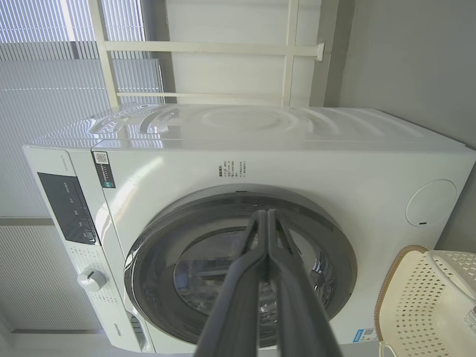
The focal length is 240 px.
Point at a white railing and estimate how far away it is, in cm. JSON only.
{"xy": [287, 50], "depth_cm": 98.1}
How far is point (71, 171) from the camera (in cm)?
37.0
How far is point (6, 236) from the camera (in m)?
1.18
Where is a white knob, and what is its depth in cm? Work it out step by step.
Pixel: (91, 279)
Edges: (82, 271), (100, 288)
Size in the image = √((100 − 82)² + (288 − 271)²) = 25 px
Physical size ≈ 4.6 cm
Depth = focal length × physical size / size in the image = 240 × 4.6 / 25 = 44.2 cm
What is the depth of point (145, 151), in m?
0.36
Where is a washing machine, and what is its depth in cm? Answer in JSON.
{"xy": [157, 174], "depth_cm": 37.4}
